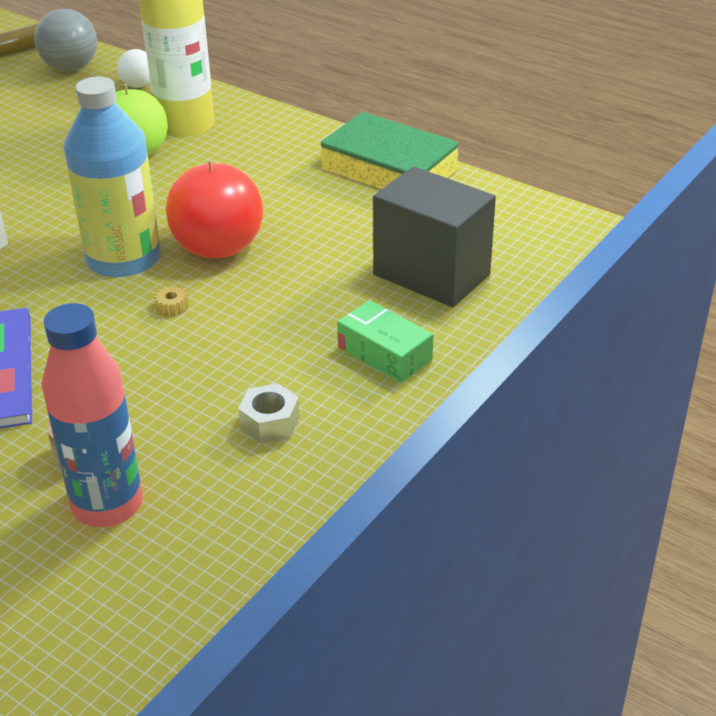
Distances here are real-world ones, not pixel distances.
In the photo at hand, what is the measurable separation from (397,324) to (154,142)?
1.212 ft

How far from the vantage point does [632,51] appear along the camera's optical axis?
3197 millimetres

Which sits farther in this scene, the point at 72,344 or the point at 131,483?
the point at 131,483

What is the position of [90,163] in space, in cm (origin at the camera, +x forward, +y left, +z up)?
(95.9, 21.3, 15.5)

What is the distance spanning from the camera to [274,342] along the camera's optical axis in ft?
3.140

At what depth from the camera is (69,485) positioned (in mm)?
792

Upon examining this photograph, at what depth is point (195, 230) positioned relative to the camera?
39.49 inches

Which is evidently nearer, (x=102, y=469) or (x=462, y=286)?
(x=102, y=469)

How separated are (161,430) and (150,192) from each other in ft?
0.763

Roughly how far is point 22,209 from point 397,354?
0.423m

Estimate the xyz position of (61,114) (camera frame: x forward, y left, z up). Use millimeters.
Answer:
(1255, 309, 253)

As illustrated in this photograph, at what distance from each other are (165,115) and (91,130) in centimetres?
22.1

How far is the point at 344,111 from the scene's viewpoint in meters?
2.962

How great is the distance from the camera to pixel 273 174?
1.157 meters

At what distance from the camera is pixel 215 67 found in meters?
3.157

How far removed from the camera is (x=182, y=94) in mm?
1187

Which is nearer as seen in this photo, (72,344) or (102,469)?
(72,344)
